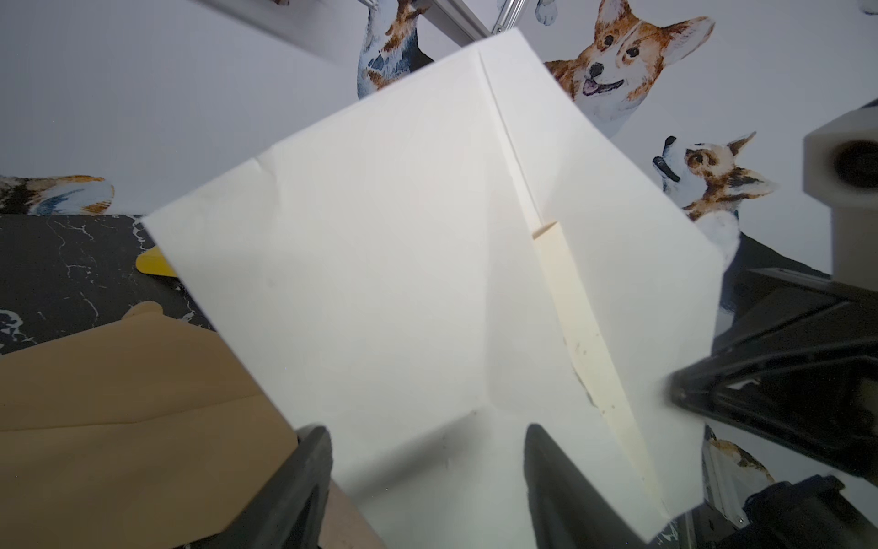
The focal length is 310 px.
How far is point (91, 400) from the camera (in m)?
0.226
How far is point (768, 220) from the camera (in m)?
0.496
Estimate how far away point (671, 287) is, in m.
0.130
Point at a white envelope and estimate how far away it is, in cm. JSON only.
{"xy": [355, 260], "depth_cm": 9.7}
